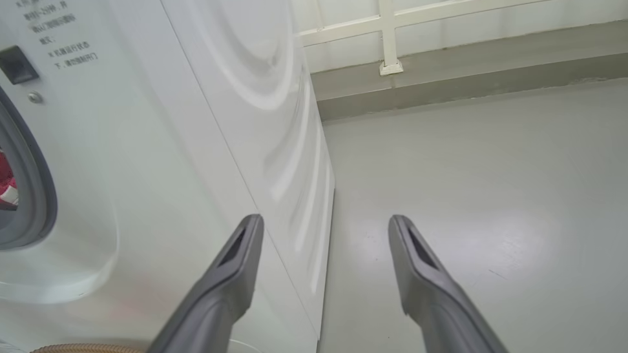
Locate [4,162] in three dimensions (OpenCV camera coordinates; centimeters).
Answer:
(-41.7, -1.8, 41.1)

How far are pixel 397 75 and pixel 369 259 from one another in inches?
24.50

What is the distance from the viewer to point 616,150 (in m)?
0.628

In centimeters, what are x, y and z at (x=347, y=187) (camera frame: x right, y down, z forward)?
(7.9, 2.7, 74.3)

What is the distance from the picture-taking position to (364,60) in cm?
104.5

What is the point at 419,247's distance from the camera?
0.085 m

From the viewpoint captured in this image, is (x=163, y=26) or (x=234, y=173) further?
(x=234, y=173)

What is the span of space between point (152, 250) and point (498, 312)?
46.3 centimetres

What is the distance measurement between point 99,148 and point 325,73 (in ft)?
3.154

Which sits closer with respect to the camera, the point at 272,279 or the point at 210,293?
the point at 210,293

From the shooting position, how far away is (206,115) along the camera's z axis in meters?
0.231

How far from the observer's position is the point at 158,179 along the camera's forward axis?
8.67 inches

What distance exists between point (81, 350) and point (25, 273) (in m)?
0.126

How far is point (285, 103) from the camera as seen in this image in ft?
1.402

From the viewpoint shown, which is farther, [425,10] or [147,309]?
[425,10]

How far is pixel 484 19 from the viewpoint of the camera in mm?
971

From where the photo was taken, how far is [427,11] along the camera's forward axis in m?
0.874

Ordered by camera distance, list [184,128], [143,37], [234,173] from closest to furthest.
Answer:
[143,37]
[184,128]
[234,173]

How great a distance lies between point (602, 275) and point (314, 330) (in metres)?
0.431

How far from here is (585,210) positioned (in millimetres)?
543

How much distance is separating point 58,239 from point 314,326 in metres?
0.329

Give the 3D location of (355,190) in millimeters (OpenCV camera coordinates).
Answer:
(96, 34, 726)

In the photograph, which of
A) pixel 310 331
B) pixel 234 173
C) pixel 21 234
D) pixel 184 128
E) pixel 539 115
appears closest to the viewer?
pixel 184 128
